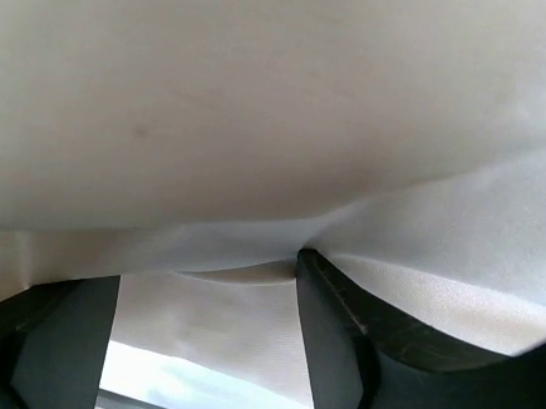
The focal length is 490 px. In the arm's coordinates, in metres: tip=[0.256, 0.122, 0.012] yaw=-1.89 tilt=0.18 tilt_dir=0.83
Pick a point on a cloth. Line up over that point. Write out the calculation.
Cloth: at (232, 87)
Where the gripper would land: (205, 259)
Error right in the picture: about 0.009 m
Error up in the picture: about 0.063 m
Picture right, in the arm's axes = (cos(yaw), sin(yaw)) = (cos(-1.89), sin(-1.89)) = (-0.314, -0.949)
Picture up, in the arm's axes = (-sin(yaw), cos(yaw)) = (0.949, -0.314)
Move = error right * picture right + error up * picture up = 0.009 * (-0.314, -0.949) + 0.063 * (0.949, -0.314) = (0.057, -0.028) m
Target = tip + move = (0.256, 0.122) + (0.057, -0.028) = (0.313, 0.094) m
Distance to move = sqrt(0.057^2 + (-0.028)^2) = 0.064 m
Lined up already (within 0.02 m)? 0.064 >= 0.02, so no
